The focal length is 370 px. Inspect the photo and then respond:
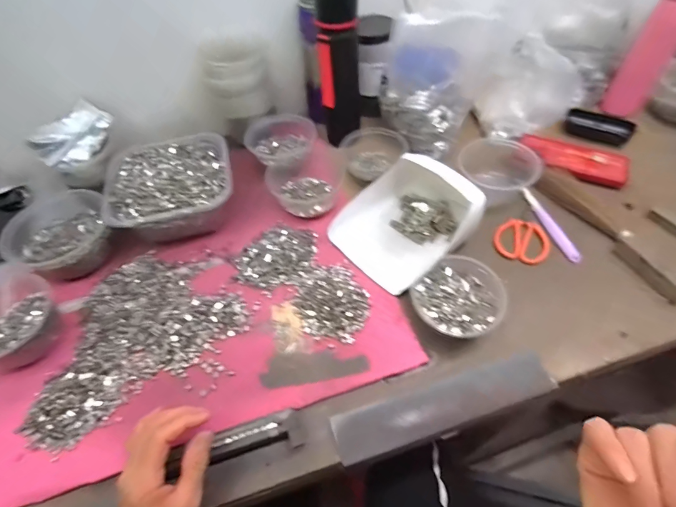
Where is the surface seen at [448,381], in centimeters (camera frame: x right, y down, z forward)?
(12.6, 14.5, 42.4)

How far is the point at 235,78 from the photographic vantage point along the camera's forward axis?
57.1 cm

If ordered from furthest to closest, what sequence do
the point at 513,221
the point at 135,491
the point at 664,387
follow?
the point at 664,387
the point at 513,221
the point at 135,491

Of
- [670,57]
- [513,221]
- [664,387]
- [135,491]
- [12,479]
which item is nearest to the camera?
[135,491]

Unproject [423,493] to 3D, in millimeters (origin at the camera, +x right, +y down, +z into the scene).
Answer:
(121, 339, 529)

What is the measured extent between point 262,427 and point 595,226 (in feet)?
1.711

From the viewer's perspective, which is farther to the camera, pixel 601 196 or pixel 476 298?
pixel 601 196

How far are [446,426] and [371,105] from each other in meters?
0.572

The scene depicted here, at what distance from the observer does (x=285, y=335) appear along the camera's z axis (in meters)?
0.458

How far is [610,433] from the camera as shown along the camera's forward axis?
0.748 feet

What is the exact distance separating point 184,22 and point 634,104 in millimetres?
772

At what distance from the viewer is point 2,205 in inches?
23.76

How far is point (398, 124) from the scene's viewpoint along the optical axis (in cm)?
63.7

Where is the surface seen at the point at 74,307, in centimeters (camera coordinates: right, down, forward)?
(-34.9, 7.1, 49.5)

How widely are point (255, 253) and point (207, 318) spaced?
108mm

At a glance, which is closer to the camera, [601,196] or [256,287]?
[256,287]

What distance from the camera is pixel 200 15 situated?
56.7cm

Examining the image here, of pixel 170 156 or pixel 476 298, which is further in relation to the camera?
pixel 170 156

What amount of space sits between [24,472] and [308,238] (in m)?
0.406

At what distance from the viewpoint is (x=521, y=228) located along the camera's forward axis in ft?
1.774

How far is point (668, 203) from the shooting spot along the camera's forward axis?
551 millimetres

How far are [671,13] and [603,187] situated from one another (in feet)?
0.998

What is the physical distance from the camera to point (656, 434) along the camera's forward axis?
0.219m
